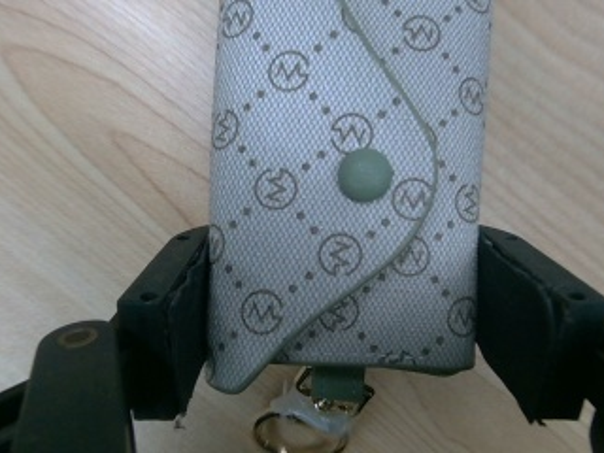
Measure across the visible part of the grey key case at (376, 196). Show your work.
Real span: about 5.3 cm
Edge pixels: (213, 193), (479, 198)
Span in pixels = sqrt((479 - 213)^2 + (198 - 193)^2) = 266 px
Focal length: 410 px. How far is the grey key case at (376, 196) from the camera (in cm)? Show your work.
Distance = focal length * real span / span in pixels = 410 * 5.3 / 266 = 8.2 cm
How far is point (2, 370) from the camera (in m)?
0.120
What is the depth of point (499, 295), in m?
0.080
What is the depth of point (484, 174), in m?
0.131
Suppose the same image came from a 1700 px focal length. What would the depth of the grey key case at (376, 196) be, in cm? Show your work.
Distance = focal length * real span / span in pixels = 1700 * 5.3 / 266 = 33.9 cm
